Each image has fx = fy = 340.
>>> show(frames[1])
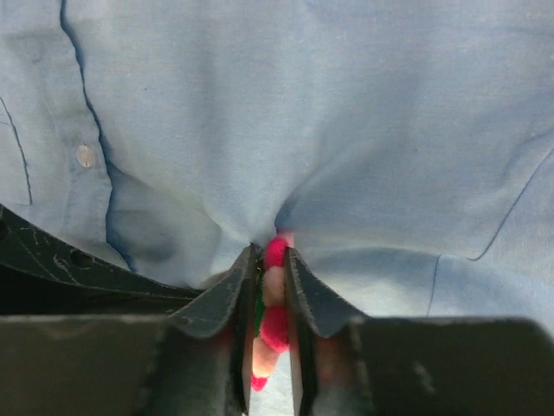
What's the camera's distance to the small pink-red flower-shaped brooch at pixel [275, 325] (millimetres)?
Its depth is about 129 millimetres.
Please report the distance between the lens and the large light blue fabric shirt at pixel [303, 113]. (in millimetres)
Roughly 131 millimetres from the viewpoint.
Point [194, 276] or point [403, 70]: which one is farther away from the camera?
Looks like point [194, 276].
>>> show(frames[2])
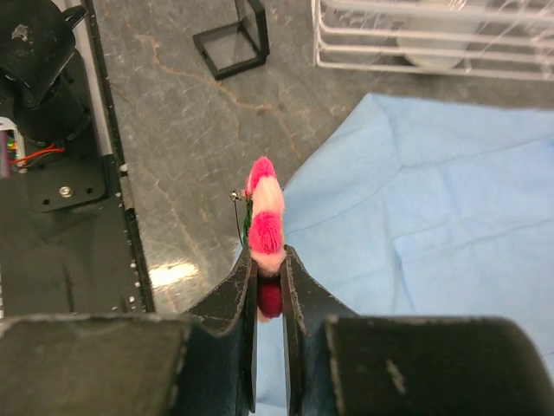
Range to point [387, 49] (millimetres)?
Roughly 385 millimetres.
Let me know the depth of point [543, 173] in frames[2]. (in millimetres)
It's roughly 390 millimetres from the lens.
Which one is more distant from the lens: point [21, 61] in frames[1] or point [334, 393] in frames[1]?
Point [21, 61] in frames[1] is the farther one.
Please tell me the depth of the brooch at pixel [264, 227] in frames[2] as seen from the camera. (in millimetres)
I'd say 121 millimetres.
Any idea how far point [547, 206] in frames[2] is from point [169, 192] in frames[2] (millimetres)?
About 416 millimetres.
